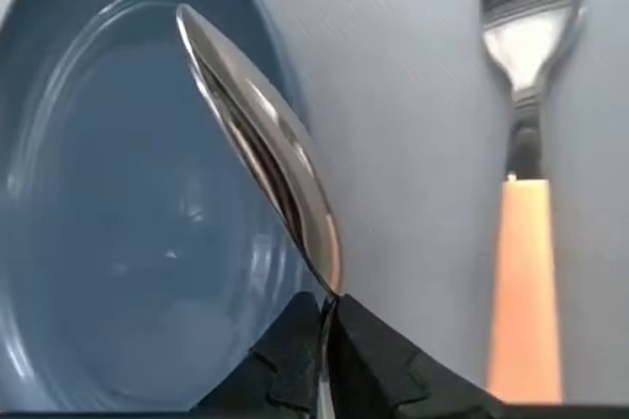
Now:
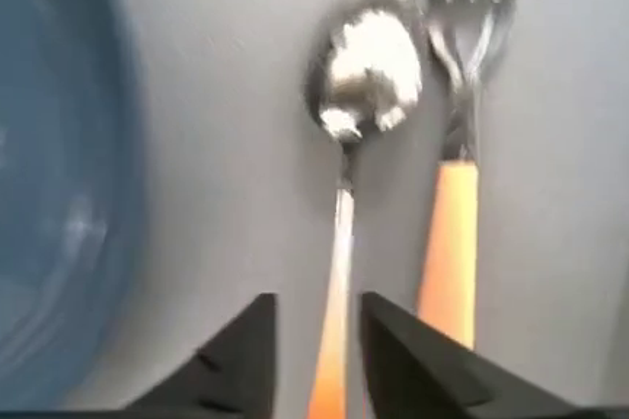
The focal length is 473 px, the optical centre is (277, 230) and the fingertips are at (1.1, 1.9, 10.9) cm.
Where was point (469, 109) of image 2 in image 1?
[533, 121]
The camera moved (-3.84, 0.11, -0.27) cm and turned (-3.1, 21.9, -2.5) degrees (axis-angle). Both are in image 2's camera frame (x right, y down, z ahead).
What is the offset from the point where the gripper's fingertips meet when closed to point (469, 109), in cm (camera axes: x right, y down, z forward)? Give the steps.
Match in image 1: (533, 121)
Lens distortion: small
Without the rotation = (533, 121) rotated by (3.1, -21.9, 2.5) degrees = (337, 114)
Disparity in x = 337 - 469 = -132 px
Pixels from centre = 337 - 277 = 60 px
Depth = (focal length × move right - pixels from centre × move ahead) / disparity = (473 × (-3.84) - 60 × (-0.27)) / (-132) = (-1816.32 - (-16.2)) / (-132) = -1800.12 / (-132) = 13.6 cm
Right of the camera = (x - centre x) × depth / focal length = (469 - 277) × 13.6 / 473 = 5.5 cm
Down from the camera = (y - centre y) × depth / focal length = (109 - 230) × 13.6 / 473 = -3.5 cm
From the fingertips = (right, down, depth) - fingertips = (5.5, -3.5, 13.6) - (1.1, 1.9, 10.9) = (4.4, -5.4, 2.7) cm
Would closing now pinch that exact spot? no
